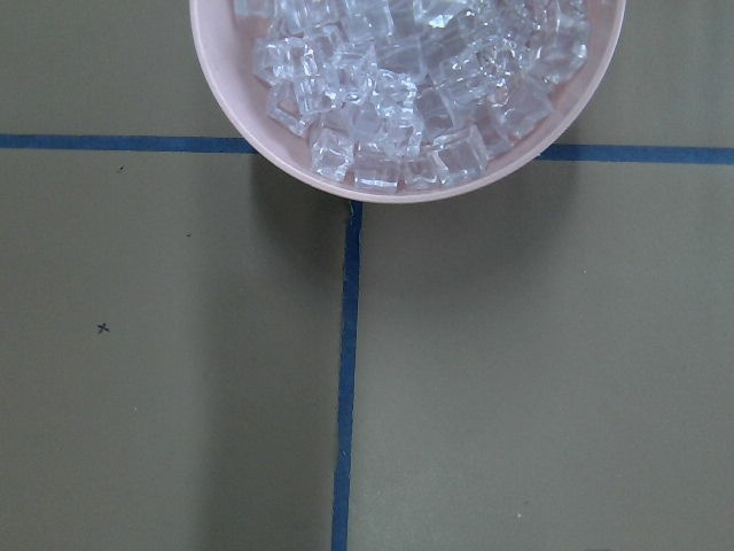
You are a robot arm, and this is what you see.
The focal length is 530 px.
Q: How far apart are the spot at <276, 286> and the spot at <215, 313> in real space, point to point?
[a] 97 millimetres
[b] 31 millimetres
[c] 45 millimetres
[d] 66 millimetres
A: [c] 45 millimetres
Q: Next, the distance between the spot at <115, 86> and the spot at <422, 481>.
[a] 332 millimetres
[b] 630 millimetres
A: [a] 332 millimetres
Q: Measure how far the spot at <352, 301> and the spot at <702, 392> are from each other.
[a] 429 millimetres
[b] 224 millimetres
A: [b] 224 millimetres
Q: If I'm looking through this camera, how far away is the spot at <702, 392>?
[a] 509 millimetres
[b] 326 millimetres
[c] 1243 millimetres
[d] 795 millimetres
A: [b] 326 millimetres
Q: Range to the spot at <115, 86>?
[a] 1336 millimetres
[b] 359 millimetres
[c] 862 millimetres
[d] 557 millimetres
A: [b] 359 millimetres
